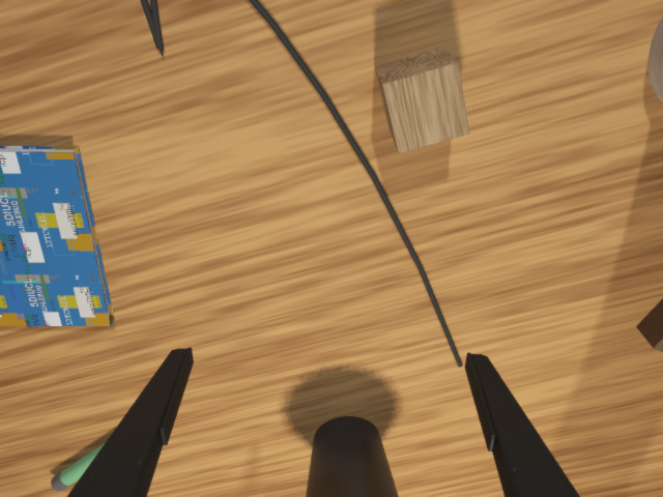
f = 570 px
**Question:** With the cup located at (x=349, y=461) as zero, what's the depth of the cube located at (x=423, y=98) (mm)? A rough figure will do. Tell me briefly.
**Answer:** I'd say -131 millimetres.

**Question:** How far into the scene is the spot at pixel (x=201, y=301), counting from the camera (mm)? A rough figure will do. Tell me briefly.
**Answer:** I'd estimate 416 millimetres.

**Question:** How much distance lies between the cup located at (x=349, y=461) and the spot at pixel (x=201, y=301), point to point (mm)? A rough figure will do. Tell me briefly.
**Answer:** roughly 166 millimetres

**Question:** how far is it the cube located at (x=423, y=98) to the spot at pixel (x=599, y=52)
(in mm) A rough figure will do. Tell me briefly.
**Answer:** It comes to 119 millimetres.

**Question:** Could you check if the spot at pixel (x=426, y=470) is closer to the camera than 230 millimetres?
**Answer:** no

